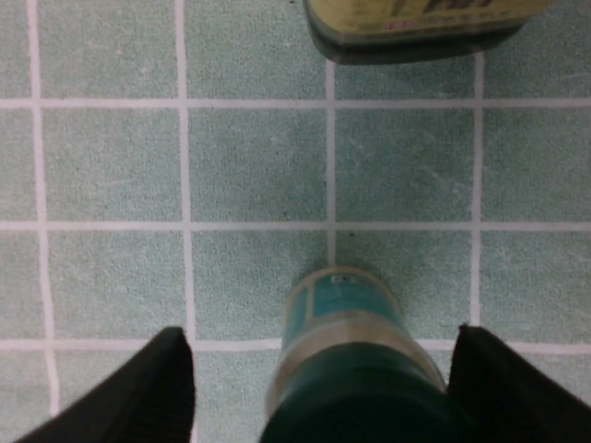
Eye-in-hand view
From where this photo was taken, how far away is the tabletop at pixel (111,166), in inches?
I'd estimate 7.6 in.

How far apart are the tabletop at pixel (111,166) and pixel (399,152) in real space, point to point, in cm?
Around 9.9 cm, point to point.

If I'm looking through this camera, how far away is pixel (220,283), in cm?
Roughly 19.5 cm.

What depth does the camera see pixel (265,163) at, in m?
It's roughly 0.192 m from the lens.

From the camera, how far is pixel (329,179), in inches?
Estimated at 7.6 in.

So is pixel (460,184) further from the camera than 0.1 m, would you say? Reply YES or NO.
YES

